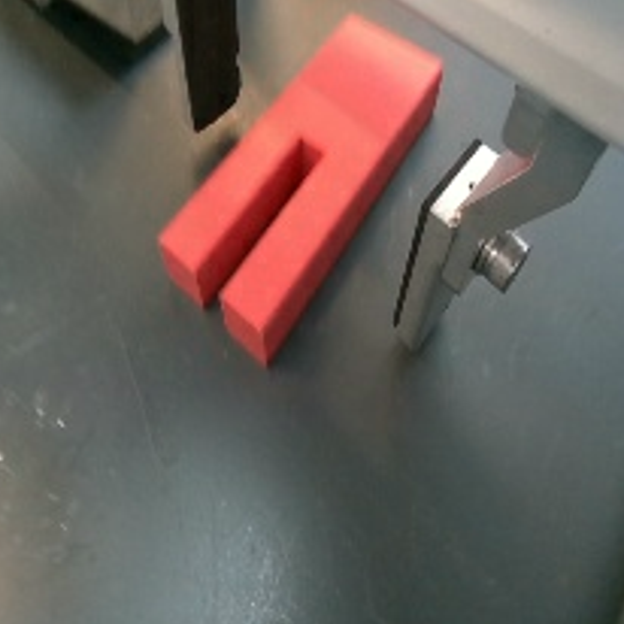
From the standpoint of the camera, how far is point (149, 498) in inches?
4.73

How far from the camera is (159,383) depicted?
5.24 inches

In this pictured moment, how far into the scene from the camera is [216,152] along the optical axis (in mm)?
170

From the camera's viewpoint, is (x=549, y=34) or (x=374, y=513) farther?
(x=374, y=513)

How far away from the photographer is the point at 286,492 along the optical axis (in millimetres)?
122

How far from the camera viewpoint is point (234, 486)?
122mm

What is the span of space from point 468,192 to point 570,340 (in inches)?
2.17

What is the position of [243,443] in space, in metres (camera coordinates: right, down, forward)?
(-0.018, 0.026, 0.126)

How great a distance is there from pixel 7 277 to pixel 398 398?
127mm

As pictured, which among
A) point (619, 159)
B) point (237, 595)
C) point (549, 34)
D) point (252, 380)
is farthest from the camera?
point (619, 159)

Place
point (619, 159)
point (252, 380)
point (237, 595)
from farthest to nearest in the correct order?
1. point (619, 159)
2. point (252, 380)
3. point (237, 595)

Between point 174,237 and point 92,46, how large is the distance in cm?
10.8

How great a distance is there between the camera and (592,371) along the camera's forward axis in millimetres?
135

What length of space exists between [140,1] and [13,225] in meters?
0.094

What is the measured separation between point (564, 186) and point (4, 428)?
0.144 meters

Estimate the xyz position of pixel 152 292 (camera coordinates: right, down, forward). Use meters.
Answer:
(-0.050, -0.005, 0.145)

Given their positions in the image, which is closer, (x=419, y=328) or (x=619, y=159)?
(x=419, y=328)

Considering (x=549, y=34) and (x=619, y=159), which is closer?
(x=549, y=34)

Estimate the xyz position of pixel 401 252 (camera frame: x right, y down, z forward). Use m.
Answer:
(0.028, -0.014, 0.152)

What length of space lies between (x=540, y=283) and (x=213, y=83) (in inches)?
4.66

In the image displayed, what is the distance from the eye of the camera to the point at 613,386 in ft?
0.438

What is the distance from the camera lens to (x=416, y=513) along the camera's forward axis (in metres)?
0.120

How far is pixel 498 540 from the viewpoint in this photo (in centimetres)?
11.7
